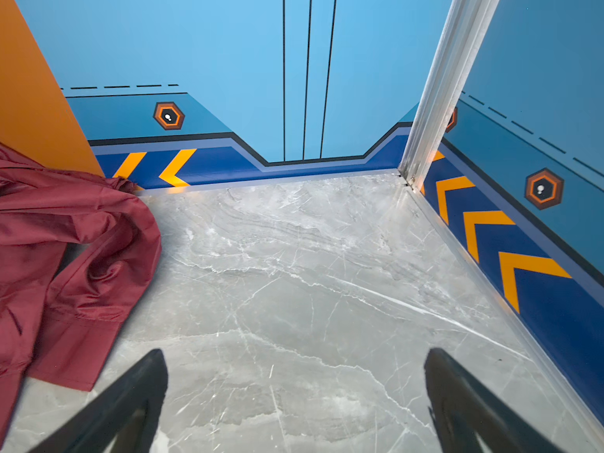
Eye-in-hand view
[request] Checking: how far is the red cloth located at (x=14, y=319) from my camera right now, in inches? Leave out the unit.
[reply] 10.3
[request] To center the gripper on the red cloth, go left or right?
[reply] left
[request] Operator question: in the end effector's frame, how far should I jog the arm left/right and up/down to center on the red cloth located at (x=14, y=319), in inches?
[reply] left: 10.9; down: 4.7
